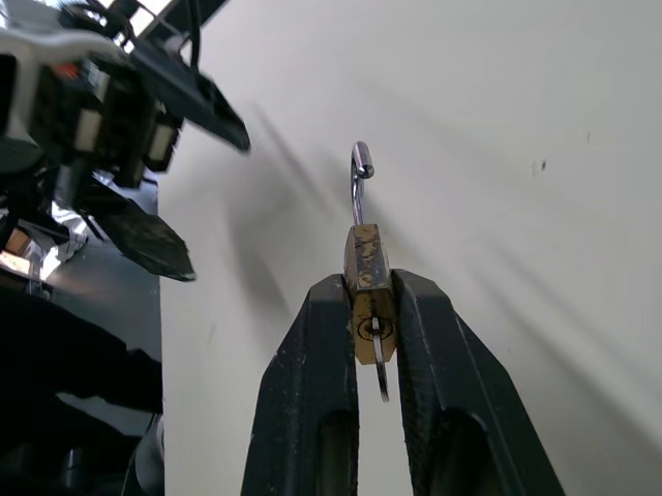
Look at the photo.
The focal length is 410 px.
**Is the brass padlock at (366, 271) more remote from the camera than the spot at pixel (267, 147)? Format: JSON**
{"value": false}

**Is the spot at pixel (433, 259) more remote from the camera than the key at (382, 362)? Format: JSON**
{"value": true}

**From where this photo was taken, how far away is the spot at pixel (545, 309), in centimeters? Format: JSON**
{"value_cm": 14.3}

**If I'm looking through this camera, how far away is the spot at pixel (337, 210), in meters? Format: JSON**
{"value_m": 0.229}

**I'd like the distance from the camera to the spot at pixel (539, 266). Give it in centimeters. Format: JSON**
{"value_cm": 15.1}

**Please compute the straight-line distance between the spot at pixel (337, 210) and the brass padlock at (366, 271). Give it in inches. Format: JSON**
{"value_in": 5.4}

